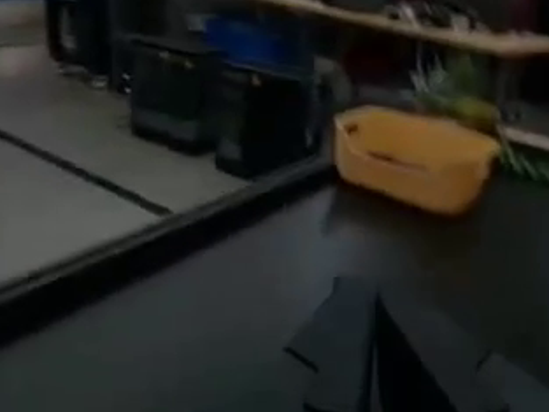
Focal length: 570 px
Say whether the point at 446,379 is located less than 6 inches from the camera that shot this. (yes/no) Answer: Yes.
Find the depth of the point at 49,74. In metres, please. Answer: 3.981 metres or so.
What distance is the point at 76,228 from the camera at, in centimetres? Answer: Approximately 211.2 centimetres.
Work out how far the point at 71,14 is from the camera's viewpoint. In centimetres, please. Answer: 371.0 centimetres or so.
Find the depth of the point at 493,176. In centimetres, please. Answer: It's 64.3 centimetres away.
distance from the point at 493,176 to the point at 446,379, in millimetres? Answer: Straight line: 626 millimetres.
